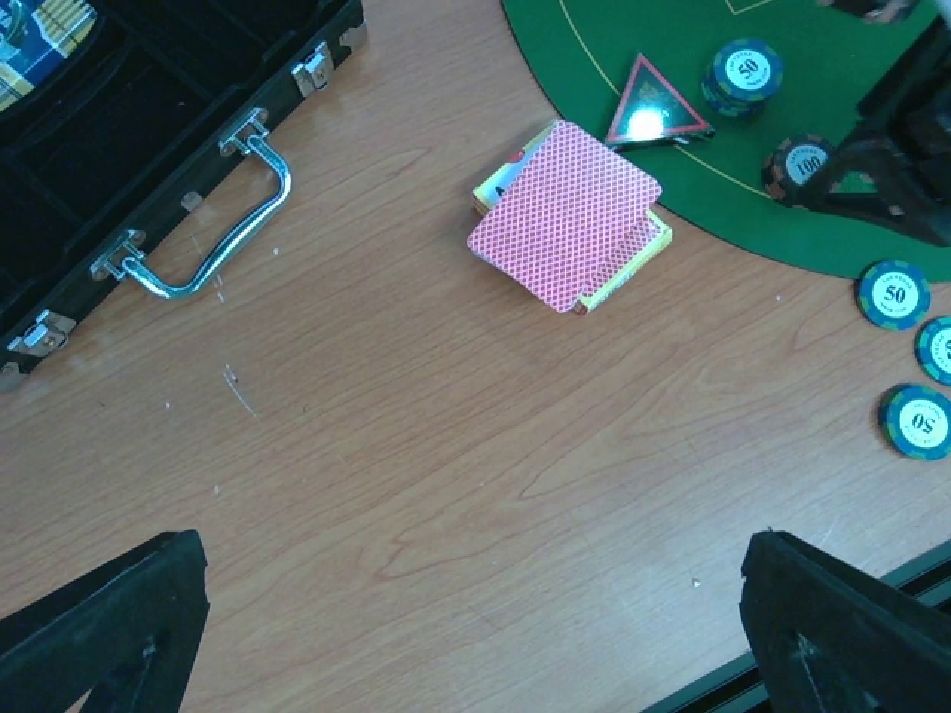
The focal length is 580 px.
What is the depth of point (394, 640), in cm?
29.8
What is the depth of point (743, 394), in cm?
31.8
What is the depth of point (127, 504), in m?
0.31
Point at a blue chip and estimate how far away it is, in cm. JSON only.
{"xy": [893, 296], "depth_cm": 32.3}
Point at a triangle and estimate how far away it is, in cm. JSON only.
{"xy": [651, 112], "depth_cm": 33.5}
